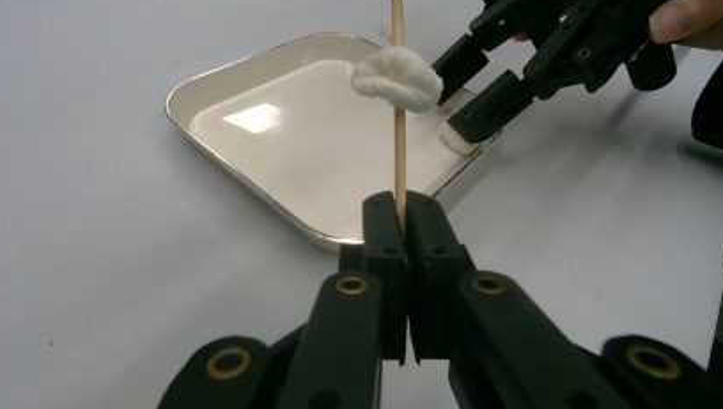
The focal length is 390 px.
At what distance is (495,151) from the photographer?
0.236 meters

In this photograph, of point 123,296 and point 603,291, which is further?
point 603,291

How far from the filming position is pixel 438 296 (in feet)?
0.252

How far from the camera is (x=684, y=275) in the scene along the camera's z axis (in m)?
0.186

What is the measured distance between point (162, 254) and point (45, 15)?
25.7 cm

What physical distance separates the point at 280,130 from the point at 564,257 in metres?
0.164

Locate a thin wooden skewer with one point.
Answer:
(401,154)

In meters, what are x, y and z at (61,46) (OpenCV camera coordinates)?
(-0.205, -0.108, 0.258)

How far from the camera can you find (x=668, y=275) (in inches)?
7.30

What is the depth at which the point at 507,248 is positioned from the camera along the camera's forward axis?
0.185 m

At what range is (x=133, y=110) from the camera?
0.221m

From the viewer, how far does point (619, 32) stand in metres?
0.168

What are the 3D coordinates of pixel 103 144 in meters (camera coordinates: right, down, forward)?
(-0.136, -0.032, 0.200)

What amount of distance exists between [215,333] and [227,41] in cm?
23.2

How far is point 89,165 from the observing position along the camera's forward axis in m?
0.189

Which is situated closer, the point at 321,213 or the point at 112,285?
the point at 112,285

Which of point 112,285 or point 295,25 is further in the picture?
point 295,25

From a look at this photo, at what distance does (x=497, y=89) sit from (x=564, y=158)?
3.20 inches
